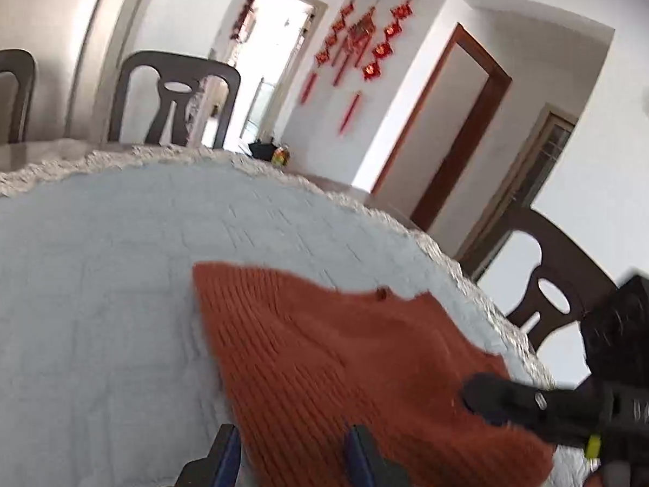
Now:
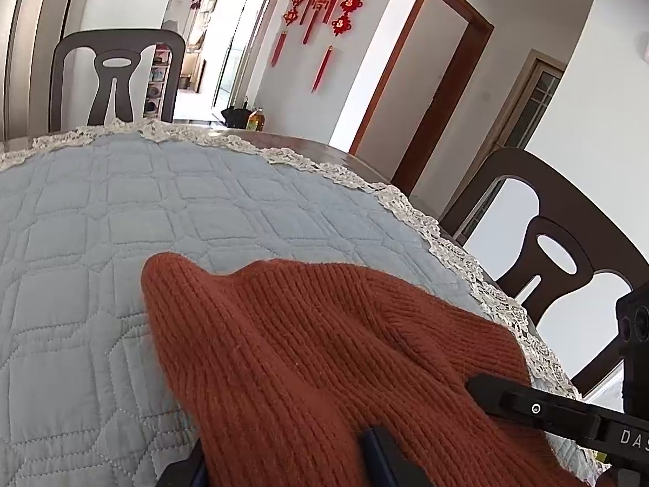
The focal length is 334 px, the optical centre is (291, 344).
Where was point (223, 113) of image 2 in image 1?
[250, 146]
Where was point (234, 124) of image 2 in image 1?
[261, 158]
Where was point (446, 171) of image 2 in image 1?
[459, 218]
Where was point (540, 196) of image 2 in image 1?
[543, 247]
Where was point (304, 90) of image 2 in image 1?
[331, 131]
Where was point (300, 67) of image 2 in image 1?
[329, 108]
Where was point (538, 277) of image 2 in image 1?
[538, 314]
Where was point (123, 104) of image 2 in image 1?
[179, 127]
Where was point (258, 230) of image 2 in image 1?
[347, 258]
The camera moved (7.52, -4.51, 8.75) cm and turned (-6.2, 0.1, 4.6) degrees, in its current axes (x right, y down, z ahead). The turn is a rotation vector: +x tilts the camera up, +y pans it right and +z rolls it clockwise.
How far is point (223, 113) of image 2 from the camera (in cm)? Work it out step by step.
In image 1: (250, 146)
Lens distortion: too large to triangulate
Estimated depth ≈ 276.3 cm
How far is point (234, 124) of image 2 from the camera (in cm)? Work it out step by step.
In image 1: (261, 158)
Lens distortion: too large to triangulate
Estimated depth ≈ 268.1 cm
